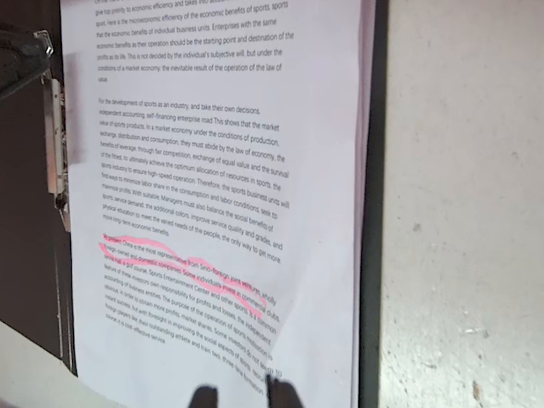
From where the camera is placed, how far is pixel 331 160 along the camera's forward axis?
8.15 inches

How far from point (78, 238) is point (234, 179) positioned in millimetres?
156

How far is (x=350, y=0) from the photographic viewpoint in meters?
0.187

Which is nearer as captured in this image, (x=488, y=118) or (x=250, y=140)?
(x=488, y=118)

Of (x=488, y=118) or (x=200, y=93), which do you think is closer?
(x=488, y=118)

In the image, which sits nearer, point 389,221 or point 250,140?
point 389,221

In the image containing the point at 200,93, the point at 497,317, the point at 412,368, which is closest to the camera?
the point at 497,317

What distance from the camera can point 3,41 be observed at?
24.0 centimetres

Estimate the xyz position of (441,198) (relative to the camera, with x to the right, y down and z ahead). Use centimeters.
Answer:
(6.5, -0.3, 19.1)

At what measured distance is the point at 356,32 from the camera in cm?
19.0

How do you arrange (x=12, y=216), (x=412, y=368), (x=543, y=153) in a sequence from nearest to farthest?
(x=543, y=153), (x=412, y=368), (x=12, y=216)

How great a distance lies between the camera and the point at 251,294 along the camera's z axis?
253mm

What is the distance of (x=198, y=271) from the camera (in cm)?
27.5

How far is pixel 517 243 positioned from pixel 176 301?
0.188 metres

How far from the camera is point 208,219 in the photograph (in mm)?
263

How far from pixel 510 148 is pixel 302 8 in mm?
97

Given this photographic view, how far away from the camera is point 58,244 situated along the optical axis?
0.357 metres

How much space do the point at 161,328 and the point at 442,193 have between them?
19.1 cm

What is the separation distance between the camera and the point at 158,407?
1.041ft

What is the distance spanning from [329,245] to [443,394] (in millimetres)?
71

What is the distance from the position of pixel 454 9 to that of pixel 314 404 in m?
0.178

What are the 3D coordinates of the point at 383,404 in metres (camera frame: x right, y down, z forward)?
(0.048, 0.081, 0.225)

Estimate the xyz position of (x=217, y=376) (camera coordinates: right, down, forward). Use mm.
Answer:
(-33, 90, 282)
